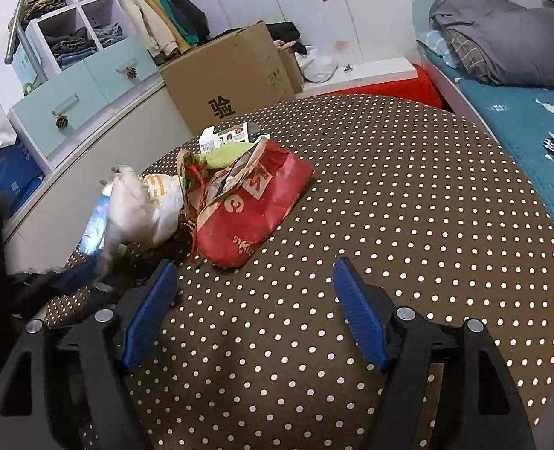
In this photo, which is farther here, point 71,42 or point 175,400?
point 71,42

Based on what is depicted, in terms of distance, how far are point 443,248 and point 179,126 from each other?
1.22 m

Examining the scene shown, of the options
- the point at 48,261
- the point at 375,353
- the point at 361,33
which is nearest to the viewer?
the point at 375,353

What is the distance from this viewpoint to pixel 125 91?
90.3 cm

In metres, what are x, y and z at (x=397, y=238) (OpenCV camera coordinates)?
(0.083, 0.011, 0.168)

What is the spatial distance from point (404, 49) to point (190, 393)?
1752mm

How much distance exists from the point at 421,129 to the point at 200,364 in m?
0.29

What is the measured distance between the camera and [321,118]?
31.9cm

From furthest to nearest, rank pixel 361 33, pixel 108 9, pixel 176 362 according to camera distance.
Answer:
pixel 361 33
pixel 108 9
pixel 176 362

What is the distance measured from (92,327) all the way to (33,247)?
802 millimetres

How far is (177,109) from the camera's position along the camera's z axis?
109.3cm

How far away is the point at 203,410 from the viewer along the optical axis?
0.13m

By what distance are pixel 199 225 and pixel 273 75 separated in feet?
3.32

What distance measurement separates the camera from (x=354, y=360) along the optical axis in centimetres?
12.6

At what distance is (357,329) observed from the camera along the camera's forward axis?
9.0cm

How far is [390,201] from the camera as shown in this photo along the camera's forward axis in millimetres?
191

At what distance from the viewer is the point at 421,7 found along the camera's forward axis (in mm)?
923

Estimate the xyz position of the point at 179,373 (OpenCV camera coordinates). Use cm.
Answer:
(-6.3, 10.3, 15.1)

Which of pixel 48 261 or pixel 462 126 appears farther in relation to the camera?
pixel 48 261

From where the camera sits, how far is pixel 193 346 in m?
0.16

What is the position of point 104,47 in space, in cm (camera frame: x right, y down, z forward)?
(-76.4, -77.3, 78.2)

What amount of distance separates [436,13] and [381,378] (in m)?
1.60

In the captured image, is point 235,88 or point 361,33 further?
point 361,33
